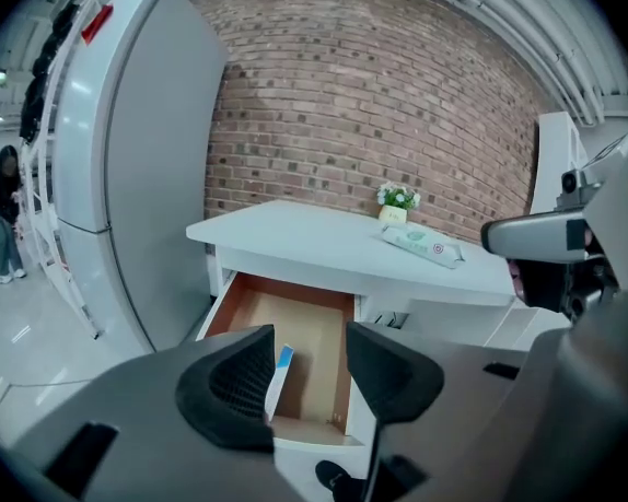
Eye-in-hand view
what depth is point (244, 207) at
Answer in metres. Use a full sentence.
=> The estimated depth of point (244, 207) from the camera is 0.775 metres.
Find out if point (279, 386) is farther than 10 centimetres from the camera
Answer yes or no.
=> Yes.
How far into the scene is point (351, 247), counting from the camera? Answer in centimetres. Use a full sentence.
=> Point (351, 247) appears at a camera distance of 29.6 centimetres.
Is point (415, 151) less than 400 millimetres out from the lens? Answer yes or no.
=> No.
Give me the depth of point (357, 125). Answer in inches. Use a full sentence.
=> In this image, the depth of point (357, 125) is roughly 24.7 inches.
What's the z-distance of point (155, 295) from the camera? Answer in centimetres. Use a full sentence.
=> Along the camera's viewing axis, point (155, 295) is 47.7 centimetres out.
